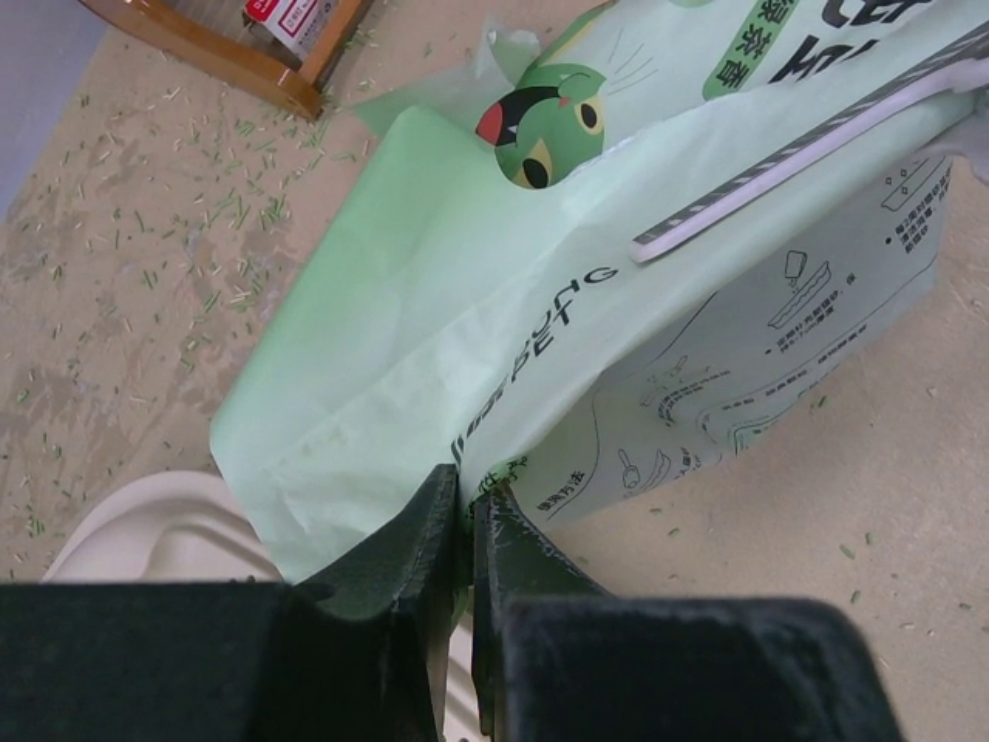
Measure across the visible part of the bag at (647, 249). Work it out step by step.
True span ≈ 19.6 cm
Edge pixels: (263, 338), (948, 181)
Span in the image = √((948 - 263)² + (338 - 181)²) = 703 px
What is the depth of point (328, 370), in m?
0.154
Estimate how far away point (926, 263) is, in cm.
18.2
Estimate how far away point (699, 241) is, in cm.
11.7
